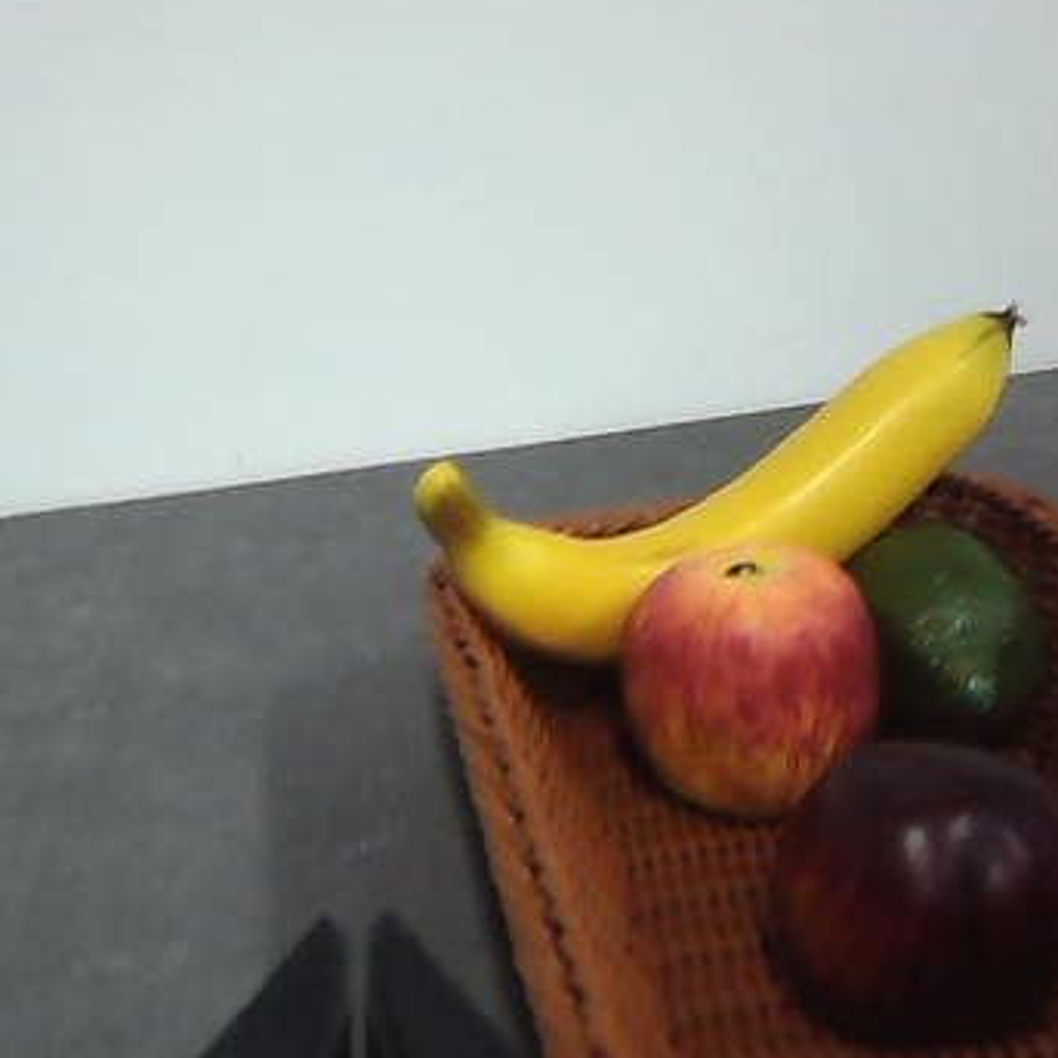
(1) Jaw opening for the red-and-yellow fruit @ [754, 677]?
A: 10.2 in
B: 5.2 in
C: 20.2 in
D: 2.6 in
Solution: D
(2) Which one is less deep in the scene, the dark purple plum @ [923, 886] or the red-and-yellow fruit @ [754, 677]?
A: the red-and-yellow fruit
B: the dark purple plum
Solution: B
